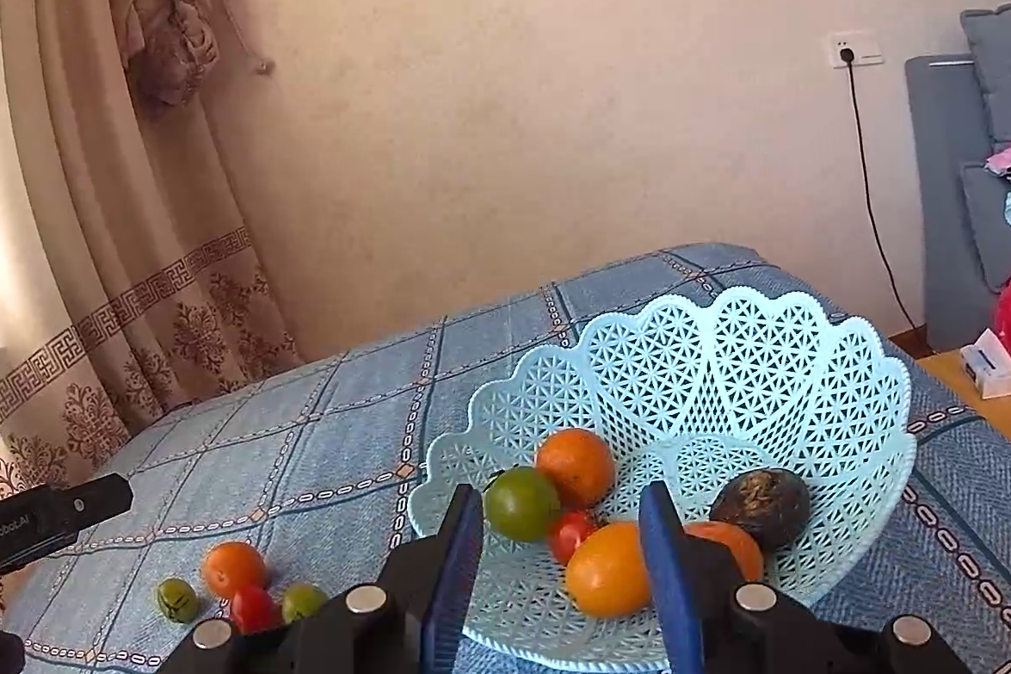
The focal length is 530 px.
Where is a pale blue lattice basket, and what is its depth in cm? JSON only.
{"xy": [782, 355], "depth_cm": 26.1}
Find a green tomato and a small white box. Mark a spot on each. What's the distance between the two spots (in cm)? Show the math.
Green tomato: at (521, 503), depth: about 23.1 cm
Small white box: at (990, 369), depth: about 78.6 cm
Gap across the image: about 86.1 cm
Depth gap = 78.6 - 23.1 = 55.5 cm
Total distance = sqrt(gap across the image^2 + depth gap^2) = sqrt(86.1^2 + 55.5^2) = 102.4 cm
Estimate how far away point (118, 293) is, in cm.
62.7
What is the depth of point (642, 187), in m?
1.169
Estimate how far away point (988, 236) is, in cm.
100.0
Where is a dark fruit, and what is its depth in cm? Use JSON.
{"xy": [761, 507], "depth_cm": 19.0}
